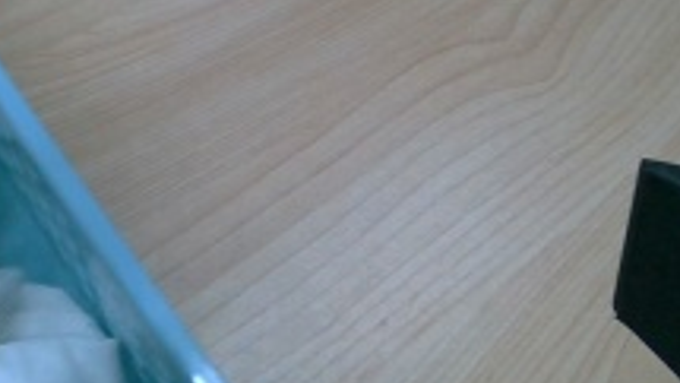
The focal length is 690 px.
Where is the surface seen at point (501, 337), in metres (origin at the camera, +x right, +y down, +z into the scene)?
(0.049, 0.045, 0.230)

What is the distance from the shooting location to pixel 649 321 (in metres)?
0.094

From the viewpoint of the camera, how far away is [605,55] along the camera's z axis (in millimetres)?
298

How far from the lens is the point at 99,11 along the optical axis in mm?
279

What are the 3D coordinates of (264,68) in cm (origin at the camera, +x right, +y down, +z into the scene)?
(-3.1, -5.0, 27.3)

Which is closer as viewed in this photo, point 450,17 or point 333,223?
point 333,223

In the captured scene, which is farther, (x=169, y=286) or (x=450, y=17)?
(x=450, y=17)

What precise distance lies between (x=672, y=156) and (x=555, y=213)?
0.178ft

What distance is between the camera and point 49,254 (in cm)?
21.7

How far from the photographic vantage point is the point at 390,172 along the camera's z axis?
0.256m

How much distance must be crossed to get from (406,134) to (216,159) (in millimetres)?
72

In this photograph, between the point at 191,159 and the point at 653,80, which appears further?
the point at 653,80

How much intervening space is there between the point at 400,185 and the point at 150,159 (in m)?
0.091

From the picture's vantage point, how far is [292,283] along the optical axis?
0.229 metres

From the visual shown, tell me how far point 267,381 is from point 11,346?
78mm

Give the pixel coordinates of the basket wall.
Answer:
(80, 245)

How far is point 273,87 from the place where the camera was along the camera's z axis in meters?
0.269

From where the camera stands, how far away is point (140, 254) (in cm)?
22.7
